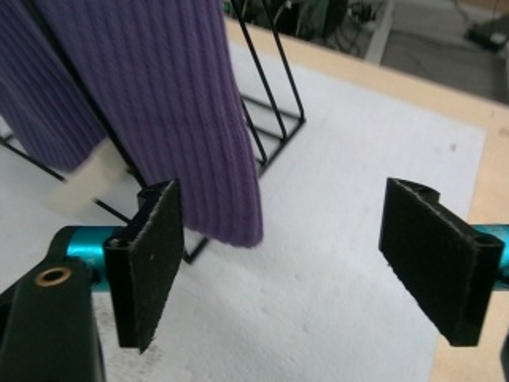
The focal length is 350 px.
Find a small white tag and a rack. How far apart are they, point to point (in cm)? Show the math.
Small white tag: pixel (99, 172), depth ≈ 18.2 cm
Rack: pixel (280, 137), depth ≈ 28.1 cm
Gap across the image ≈ 11.1 cm
Depth gap = 28.1 − 18.2 = 9.9 cm
Straight-line distance = √(gap across the image² + depth gap²) = √(11.1² + 9.9²) = 14.9 cm
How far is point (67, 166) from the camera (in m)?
0.238
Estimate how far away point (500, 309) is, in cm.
19.5
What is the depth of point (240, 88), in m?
0.324
